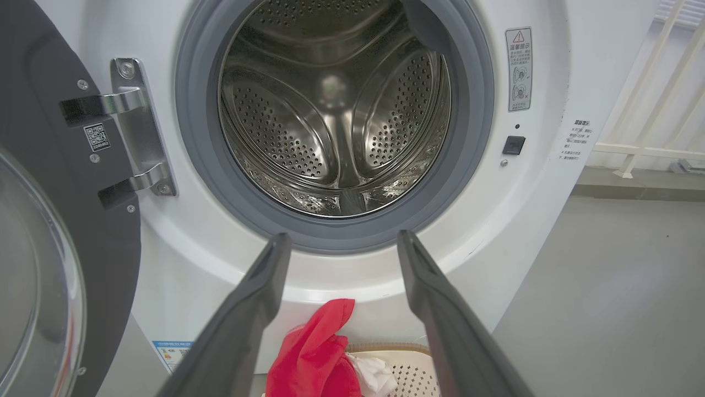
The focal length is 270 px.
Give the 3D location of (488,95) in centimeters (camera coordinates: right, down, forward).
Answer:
(14.5, -12.3, 28.1)

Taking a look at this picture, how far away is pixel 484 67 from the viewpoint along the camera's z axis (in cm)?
26.4

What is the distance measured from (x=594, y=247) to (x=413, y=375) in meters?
1.029

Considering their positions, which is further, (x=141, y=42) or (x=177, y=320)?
(x=177, y=320)

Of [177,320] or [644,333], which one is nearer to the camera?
[177,320]

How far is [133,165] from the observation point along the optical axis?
255 mm

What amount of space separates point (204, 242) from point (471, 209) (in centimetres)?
35.5

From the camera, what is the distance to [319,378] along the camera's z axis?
1.179ft

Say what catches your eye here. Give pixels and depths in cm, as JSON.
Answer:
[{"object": "white washing machine", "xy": [550, 220], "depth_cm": 35.0}, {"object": "cream basket", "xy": [410, 371], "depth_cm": 48.4}]

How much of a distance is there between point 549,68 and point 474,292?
1.038 ft

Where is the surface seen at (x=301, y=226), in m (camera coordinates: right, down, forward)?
(-0.075, 0.023, 0.385)

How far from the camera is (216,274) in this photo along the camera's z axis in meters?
0.354

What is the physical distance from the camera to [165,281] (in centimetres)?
34.9

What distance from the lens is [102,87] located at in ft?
0.767

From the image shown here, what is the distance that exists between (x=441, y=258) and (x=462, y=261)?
0.031 metres

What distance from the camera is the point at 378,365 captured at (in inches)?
16.60

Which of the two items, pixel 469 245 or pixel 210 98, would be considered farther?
pixel 469 245

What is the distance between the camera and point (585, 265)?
0.937 meters
